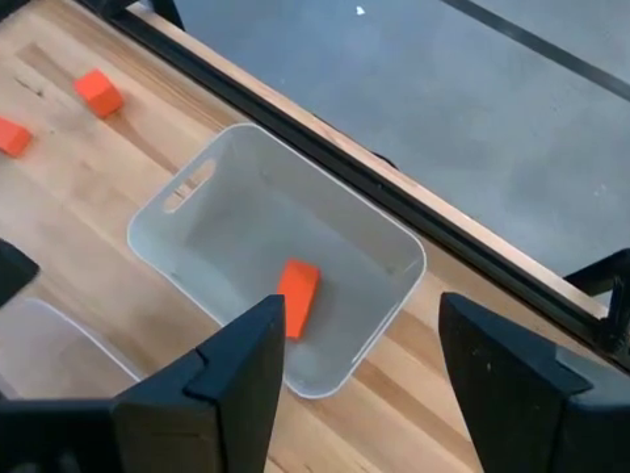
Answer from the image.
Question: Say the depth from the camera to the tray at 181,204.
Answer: 359 millimetres

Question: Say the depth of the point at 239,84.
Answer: 450 millimetres

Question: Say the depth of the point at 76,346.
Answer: 362 millimetres

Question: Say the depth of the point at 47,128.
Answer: 445 millimetres

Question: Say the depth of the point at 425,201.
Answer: 402 millimetres

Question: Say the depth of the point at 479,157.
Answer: 1430 millimetres

